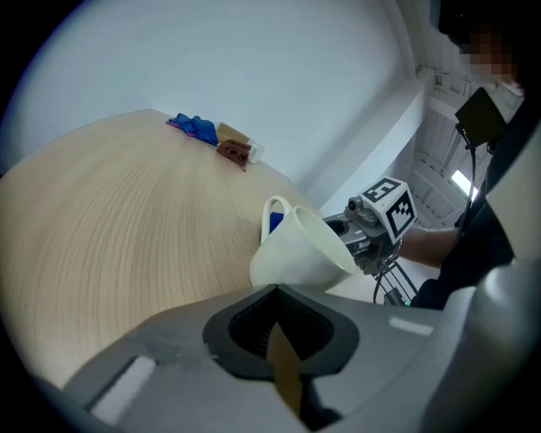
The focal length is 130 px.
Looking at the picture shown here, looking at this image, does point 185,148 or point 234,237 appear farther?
point 185,148

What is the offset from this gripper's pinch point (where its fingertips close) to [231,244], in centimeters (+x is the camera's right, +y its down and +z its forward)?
(-6.2, -1.7, 5.2)

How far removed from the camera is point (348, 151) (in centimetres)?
95.1

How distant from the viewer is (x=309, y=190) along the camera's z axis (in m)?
1.144

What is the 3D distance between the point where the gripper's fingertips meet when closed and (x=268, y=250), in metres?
0.032

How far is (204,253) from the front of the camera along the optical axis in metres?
0.128

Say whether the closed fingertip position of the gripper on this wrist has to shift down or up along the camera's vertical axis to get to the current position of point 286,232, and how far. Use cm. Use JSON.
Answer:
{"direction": "up", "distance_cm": 3.9}

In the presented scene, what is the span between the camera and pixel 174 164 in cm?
20.3

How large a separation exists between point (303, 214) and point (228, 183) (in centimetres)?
21.0

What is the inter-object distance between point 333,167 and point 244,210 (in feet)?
3.514

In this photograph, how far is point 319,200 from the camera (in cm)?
108.0

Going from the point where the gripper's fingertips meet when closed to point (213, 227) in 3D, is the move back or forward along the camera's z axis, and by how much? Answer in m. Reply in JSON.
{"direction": "forward", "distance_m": 0.054}

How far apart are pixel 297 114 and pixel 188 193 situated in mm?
842

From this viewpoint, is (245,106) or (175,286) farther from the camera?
(245,106)

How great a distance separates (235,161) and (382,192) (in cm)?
43.9

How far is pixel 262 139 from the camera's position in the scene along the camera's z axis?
724mm

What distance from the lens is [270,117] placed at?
2.106ft

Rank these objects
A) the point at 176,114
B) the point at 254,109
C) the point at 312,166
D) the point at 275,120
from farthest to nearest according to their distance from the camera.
1. the point at 312,166
2. the point at 275,120
3. the point at 254,109
4. the point at 176,114

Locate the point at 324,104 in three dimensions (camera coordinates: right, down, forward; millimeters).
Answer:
(353, -766, 663)

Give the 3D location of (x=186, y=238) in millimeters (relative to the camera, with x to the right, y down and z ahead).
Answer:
(-95, 24, 125)

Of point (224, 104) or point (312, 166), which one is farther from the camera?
point (312, 166)

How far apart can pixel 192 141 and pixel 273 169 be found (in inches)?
22.31

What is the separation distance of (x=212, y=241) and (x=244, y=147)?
41.3cm

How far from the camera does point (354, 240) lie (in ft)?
0.519

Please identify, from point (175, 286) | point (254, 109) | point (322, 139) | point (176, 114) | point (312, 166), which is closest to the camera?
point (175, 286)

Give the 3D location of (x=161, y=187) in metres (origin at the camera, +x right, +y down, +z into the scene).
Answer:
(-0.159, -0.043, 0.147)

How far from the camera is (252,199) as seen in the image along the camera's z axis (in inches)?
11.94
